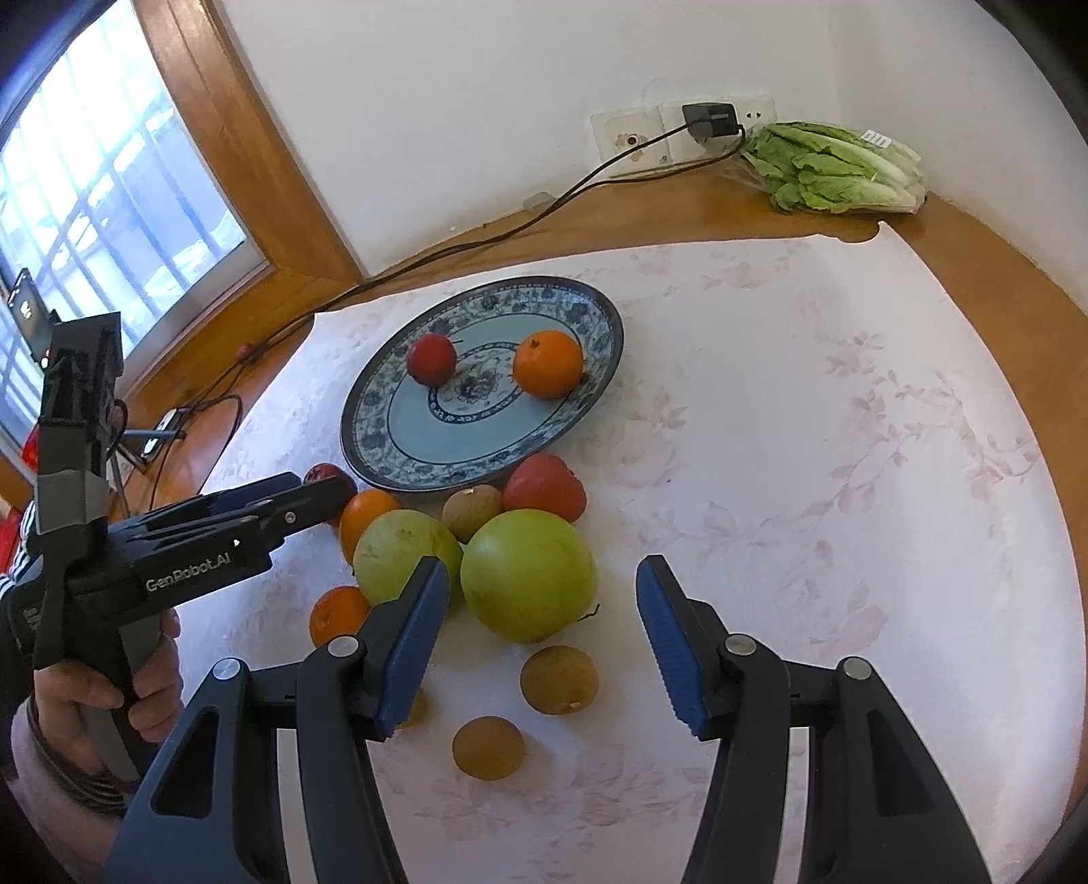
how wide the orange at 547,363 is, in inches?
1.4 in
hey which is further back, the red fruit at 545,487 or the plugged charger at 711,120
That's the plugged charger.
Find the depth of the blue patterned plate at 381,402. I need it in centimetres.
25.7 cm or so.
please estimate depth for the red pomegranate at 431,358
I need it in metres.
Approximately 0.234 m.
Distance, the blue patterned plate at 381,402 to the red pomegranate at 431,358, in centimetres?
I'd say 5.1 cm.
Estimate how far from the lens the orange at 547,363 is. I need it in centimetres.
It's 19.5 cm away.
